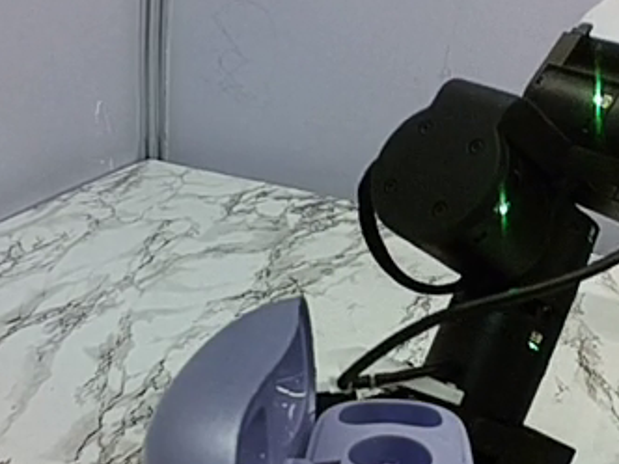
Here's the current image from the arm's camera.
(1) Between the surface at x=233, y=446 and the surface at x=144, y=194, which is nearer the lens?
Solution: The surface at x=233, y=446
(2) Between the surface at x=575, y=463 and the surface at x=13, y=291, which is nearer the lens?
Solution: The surface at x=575, y=463
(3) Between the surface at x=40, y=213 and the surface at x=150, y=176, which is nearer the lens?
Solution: The surface at x=40, y=213
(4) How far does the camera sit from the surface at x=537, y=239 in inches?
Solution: 9.2 inches
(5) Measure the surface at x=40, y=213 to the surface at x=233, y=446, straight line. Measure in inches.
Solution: 29.3 inches
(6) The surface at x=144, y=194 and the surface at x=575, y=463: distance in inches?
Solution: 24.0 inches
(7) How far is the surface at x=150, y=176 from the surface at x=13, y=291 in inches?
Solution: 13.6 inches
